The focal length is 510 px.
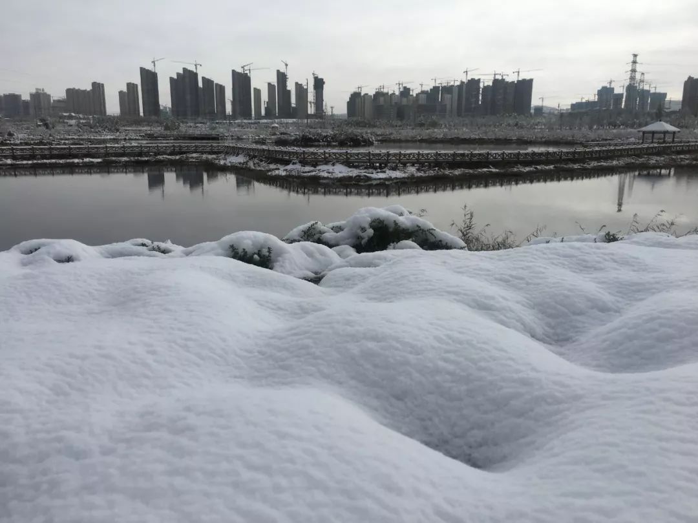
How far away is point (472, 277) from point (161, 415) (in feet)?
12.9

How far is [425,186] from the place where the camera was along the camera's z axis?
27.3m

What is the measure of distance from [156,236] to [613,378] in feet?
43.9

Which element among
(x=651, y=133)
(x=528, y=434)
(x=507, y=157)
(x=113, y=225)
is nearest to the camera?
(x=528, y=434)

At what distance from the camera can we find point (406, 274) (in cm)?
599

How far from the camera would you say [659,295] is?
17.2ft

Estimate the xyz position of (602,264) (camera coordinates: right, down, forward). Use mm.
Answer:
(3179, 37, 6391)

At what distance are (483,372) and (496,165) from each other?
112 ft

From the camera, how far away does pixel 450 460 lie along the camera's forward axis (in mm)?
3115

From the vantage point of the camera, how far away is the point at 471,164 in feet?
116

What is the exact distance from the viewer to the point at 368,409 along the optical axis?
3590mm

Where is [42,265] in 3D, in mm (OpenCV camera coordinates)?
(-4164, 48, 6906)

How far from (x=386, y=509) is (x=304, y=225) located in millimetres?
8868

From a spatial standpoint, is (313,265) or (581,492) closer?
(581,492)

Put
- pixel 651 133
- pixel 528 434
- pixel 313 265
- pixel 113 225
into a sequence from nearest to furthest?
pixel 528 434 < pixel 313 265 < pixel 113 225 < pixel 651 133

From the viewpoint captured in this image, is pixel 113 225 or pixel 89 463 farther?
pixel 113 225

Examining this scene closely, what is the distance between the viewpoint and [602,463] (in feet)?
9.09

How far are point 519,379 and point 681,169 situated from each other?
3793 cm

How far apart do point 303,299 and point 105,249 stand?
4954mm

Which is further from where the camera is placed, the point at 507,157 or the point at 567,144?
the point at 567,144

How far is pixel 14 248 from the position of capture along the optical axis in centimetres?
816

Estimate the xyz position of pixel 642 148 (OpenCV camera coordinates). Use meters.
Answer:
(24.93, -9.63, 43.16)

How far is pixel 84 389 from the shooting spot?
3447mm
